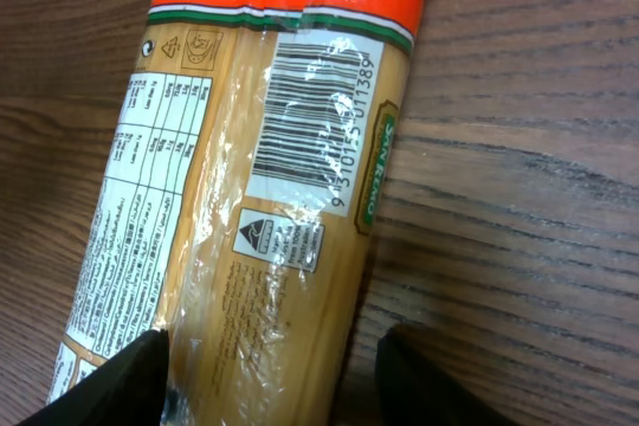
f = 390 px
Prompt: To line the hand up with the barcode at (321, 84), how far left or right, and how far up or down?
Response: Right: 0.011m, up: 0.060m

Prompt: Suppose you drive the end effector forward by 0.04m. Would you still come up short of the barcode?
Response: No

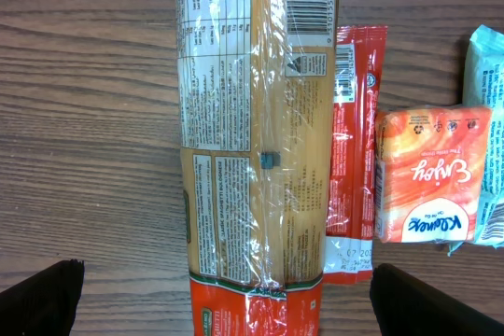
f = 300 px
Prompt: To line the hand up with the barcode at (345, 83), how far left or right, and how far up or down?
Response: Right: 0.066m, up: 0.043m

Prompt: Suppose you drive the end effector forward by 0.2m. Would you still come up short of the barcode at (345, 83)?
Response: No

